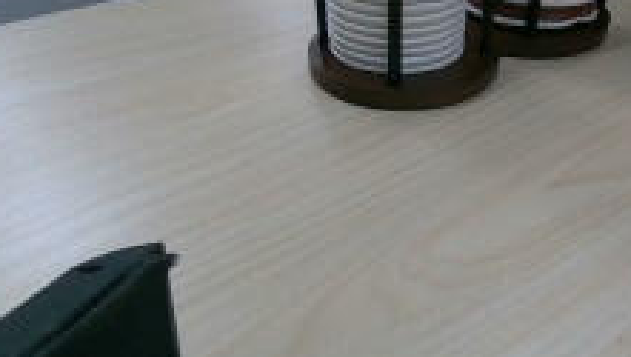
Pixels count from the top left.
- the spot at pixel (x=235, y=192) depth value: 26.9 cm
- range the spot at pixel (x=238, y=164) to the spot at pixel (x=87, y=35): 18.5 cm
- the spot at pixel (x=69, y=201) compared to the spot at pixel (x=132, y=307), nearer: the spot at pixel (x=132, y=307)
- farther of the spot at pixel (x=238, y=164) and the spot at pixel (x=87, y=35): the spot at pixel (x=87, y=35)
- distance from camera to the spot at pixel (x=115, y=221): 25.9 cm
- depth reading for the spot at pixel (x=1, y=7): 165.2 cm
